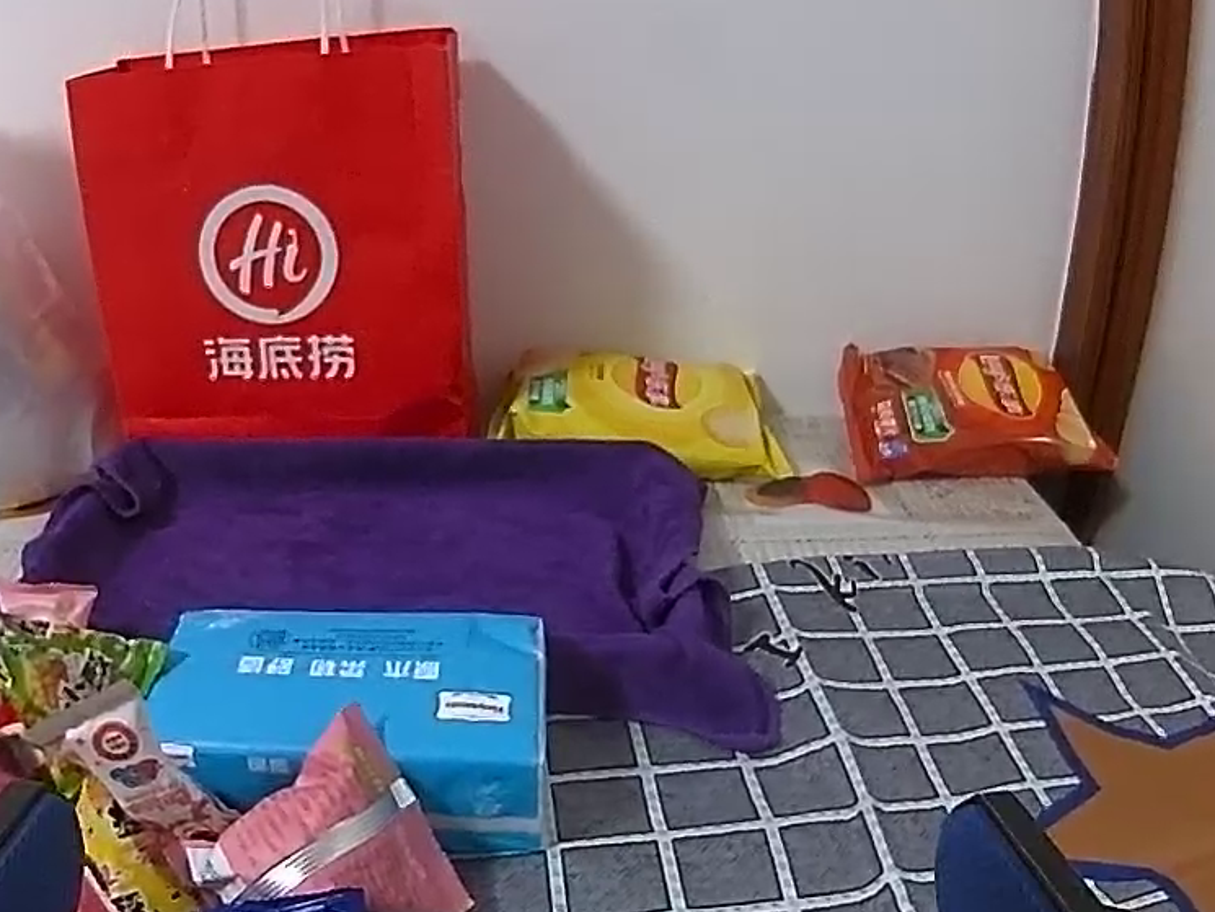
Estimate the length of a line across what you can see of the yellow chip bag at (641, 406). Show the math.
Physical span ≈ 16.7 cm
Edges: (515, 382), (770, 432)
Span in pixels = sqrt((770 - 515)^2 + (432 - 382)^2) = 260 px
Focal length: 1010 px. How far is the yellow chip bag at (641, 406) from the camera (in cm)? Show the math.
Depth = focal length * physical span / span in pixels = 1010 * 16.7 / 260 = 64.9 cm
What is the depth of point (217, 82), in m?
0.51
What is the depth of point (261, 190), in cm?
54.1
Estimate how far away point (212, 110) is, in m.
0.52
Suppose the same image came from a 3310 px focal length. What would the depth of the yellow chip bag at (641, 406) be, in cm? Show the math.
Depth = focal length * physical span / span in pixels = 3310 * 16.7 / 260 = 212.6 cm
